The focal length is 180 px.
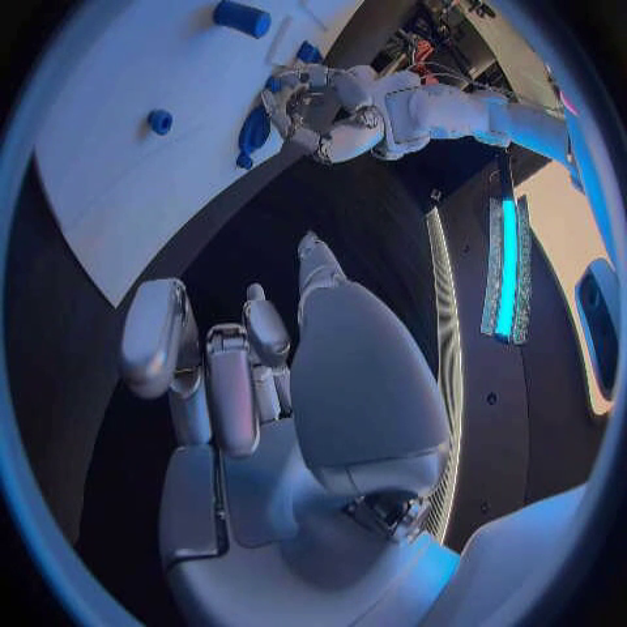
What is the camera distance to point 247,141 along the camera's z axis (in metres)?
0.194

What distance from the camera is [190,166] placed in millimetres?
139

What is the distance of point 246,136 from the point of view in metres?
0.184

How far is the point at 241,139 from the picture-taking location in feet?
0.610

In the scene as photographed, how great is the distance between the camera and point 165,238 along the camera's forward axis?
168mm

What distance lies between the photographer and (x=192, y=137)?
0.377 feet

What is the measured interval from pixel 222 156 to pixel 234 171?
5.5 cm

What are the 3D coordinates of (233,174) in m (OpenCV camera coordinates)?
(-0.124, -0.179, 0.237)

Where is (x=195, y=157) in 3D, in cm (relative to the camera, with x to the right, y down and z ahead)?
(-12.3, -13.4, 13.8)

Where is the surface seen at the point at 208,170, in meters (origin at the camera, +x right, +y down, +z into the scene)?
(-0.129, -0.144, 0.174)

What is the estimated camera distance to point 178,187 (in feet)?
0.467

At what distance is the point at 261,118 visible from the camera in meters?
0.180

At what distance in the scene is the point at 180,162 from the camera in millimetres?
123
